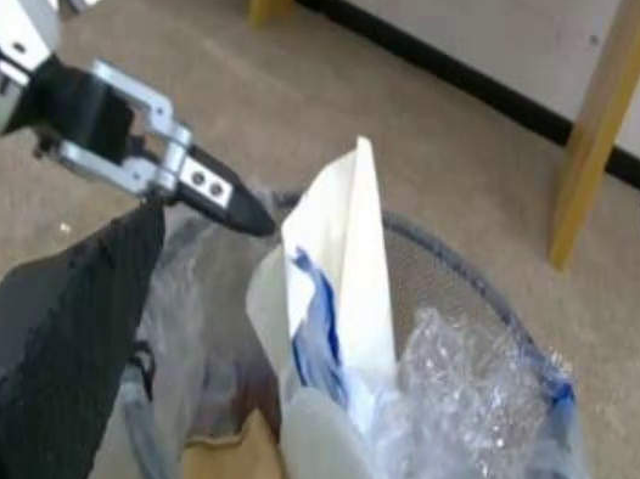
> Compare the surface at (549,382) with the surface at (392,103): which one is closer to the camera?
The closer one is the surface at (549,382).
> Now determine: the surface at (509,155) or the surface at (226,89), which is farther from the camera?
The surface at (509,155) is further.
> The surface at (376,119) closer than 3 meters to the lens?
yes
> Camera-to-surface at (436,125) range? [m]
About 1.25 meters from the camera.
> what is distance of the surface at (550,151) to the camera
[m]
Estimated at 1.34 meters.
